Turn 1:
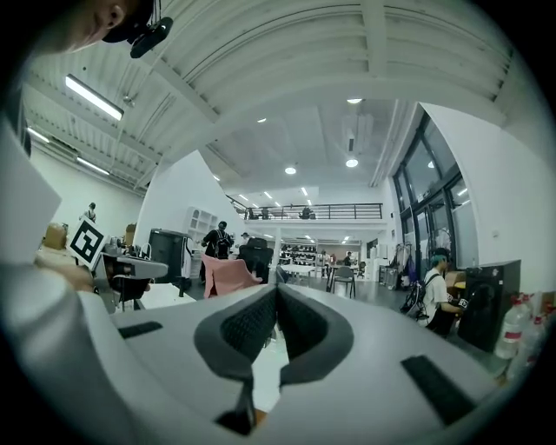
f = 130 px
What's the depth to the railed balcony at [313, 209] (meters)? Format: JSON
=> {"estimate_m": 6.61}
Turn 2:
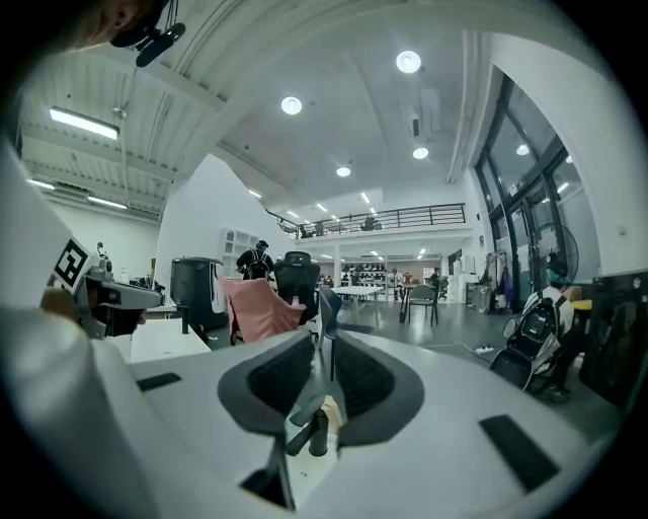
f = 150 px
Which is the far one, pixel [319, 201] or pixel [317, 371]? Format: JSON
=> {"estimate": "pixel [319, 201]"}
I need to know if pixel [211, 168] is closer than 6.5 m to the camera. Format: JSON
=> {"estimate": true}
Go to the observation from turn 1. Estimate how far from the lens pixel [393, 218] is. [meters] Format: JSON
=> {"estimate_m": 4.05}
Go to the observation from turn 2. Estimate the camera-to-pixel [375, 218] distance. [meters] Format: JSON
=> {"estimate_m": 6.05}
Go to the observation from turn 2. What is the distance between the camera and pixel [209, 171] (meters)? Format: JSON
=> {"estimate_m": 2.71}
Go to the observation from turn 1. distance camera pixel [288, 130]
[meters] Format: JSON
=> {"estimate_m": 4.67}
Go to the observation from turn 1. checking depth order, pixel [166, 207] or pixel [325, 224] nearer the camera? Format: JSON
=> {"estimate": "pixel [166, 207]"}
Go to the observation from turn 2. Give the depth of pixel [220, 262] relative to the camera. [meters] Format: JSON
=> {"estimate_m": 2.09}
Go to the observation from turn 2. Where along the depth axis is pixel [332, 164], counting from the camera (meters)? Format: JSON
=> {"estimate_m": 5.73}
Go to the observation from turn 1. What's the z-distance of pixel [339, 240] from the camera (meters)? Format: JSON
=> {"estimate_m": 6.69}
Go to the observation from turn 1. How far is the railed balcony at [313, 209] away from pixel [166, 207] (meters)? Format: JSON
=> {"estimate_m": 6.05}
